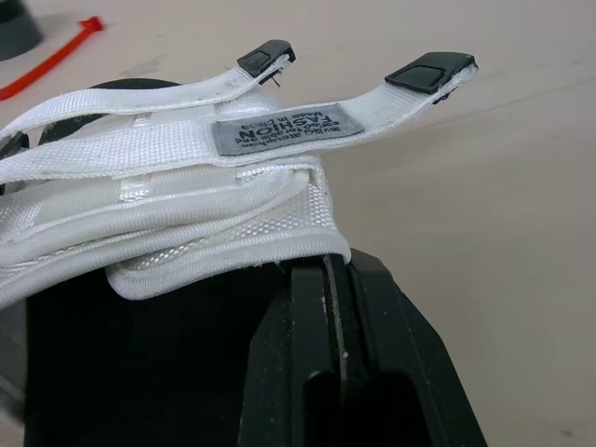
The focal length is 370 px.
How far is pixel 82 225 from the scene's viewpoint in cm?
8.2

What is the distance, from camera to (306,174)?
3.63 inches

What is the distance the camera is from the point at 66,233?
0.08 metres

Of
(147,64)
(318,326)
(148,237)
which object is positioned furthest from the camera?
(147,64)

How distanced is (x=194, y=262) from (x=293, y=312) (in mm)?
30

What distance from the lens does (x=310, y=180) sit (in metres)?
0.09

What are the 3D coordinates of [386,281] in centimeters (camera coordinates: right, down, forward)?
(1.7, 1.1, 7.0)

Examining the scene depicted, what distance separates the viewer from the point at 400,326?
0.06 meters

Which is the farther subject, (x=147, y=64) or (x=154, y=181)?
(x=147, y=64)

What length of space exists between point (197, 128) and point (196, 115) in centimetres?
1.9

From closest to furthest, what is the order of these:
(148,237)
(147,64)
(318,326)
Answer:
(318,326), (148,237), (147,64)

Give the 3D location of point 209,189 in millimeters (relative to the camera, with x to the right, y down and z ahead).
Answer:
(-21, -8, 87)

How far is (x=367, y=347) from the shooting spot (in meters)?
0.06

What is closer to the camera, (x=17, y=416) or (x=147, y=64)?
(x=17, y=416)

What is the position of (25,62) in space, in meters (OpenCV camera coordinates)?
(-0.219, -0.129, 0.289)

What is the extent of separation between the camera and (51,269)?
0.264 ft

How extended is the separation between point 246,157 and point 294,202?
17 millimetres

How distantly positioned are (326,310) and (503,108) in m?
0.17

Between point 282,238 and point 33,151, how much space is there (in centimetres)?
7.2

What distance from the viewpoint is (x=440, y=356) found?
0.200 ft

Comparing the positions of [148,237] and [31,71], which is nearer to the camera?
[148,237]

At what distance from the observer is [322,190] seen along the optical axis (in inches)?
3.58

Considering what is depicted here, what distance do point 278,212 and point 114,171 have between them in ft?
0.14
